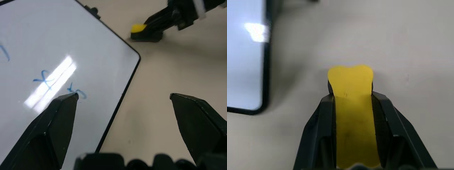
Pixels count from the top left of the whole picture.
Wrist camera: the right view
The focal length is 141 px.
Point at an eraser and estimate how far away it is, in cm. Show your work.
Position in the image: (351, 117)
Edges: (350, 67), (357, 162)
Span in the image = sqrt((357 - 350)**2 + (162 - 67)**2) = 95 px
Real span ~ 6.1 cm
Depth = focal length * real span / span in the image = 141 * 6.1 / 95 = 9.1 cm
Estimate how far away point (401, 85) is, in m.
0.138
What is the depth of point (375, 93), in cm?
9.3
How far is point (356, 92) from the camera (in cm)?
9.3
